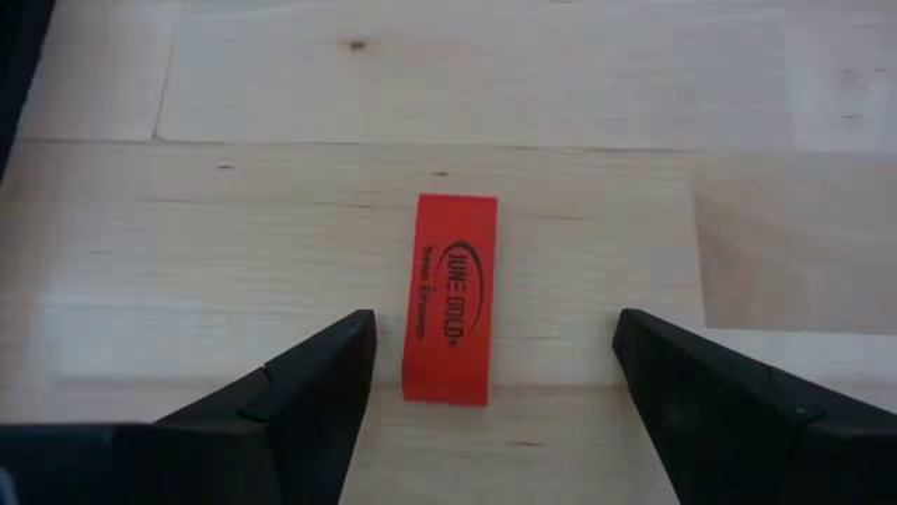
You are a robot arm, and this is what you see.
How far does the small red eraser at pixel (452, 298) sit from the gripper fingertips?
Around 0.015 m
